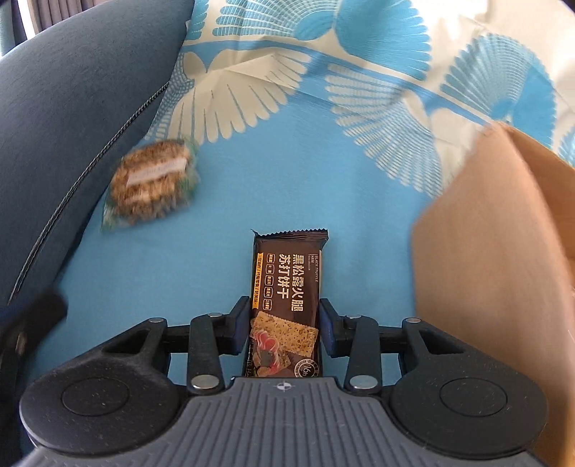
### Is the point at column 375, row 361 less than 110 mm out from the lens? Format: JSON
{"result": true}

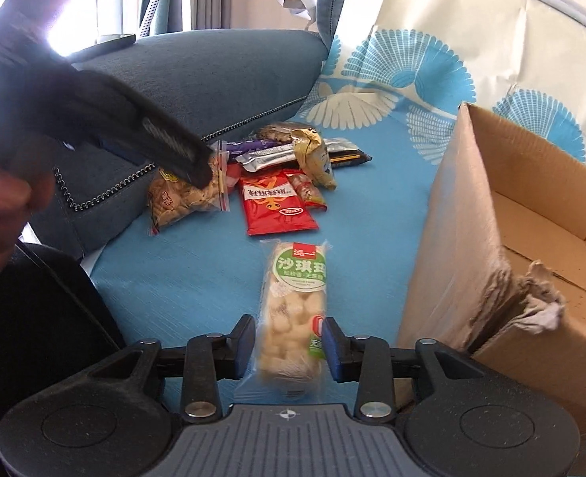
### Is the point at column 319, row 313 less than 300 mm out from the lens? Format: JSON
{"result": true}

